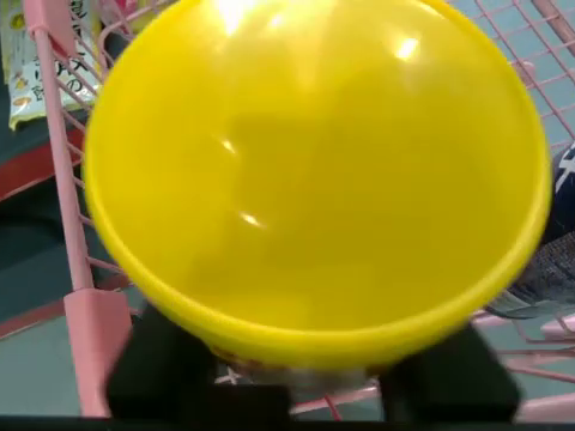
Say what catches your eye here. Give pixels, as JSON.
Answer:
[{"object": "yellow lid", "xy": [318, 180]}]

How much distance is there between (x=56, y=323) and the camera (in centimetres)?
88.3

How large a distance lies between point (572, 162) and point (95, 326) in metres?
0.19

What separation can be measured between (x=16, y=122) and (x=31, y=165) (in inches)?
2.09

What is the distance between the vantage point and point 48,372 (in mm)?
864

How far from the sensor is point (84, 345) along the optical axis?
14.2cm

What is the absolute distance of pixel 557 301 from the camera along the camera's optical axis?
0.615 feet

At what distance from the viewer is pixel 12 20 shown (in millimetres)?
460

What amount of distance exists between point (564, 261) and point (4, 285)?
1.04 m

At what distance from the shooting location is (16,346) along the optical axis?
0.89m

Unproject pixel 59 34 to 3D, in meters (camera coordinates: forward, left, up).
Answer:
(0.207, 0.126, 0.101)

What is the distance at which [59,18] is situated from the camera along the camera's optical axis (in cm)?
21.2

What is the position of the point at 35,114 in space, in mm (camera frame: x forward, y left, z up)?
(436, 295, 118)

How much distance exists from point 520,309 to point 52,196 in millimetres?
954

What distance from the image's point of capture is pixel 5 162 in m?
0.45
